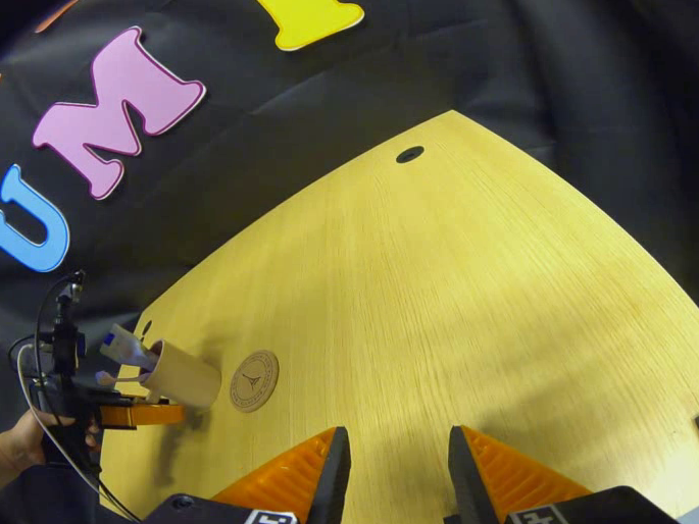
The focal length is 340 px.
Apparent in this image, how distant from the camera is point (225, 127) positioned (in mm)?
594

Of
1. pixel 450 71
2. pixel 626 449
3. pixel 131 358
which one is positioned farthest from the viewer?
pixel 450 71

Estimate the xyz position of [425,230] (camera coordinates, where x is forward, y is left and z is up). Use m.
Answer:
(0.395, -0.092, 0.044)

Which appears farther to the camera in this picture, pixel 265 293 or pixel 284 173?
pixel 284 173

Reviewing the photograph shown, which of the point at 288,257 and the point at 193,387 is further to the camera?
the point at 288,257

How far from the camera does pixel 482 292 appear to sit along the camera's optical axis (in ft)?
0.920

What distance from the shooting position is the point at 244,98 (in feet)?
1.833

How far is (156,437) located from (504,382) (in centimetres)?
57.7

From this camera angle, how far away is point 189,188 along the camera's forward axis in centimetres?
67.2

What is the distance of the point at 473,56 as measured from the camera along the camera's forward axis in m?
0.530

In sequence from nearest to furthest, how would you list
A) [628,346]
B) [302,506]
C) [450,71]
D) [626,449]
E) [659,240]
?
[302,506], [626,449], [628,346], [659,240], [450,71]

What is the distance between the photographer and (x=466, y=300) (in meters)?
0.286

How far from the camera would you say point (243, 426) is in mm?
336

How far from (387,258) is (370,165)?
320 millimetres

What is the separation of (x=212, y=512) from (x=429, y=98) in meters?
0.787

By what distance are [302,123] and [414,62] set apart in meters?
0.279

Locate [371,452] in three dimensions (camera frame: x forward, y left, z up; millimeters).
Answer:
(228, -14, -177)

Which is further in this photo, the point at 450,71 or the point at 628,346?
the point at 450,71

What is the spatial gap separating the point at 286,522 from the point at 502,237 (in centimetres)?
32.7

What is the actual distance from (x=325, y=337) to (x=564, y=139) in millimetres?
635

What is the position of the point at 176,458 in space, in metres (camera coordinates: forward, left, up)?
(0.367, 0.283, -0.327)

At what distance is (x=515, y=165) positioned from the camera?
15.12 inches

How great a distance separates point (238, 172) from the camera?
68.5cm
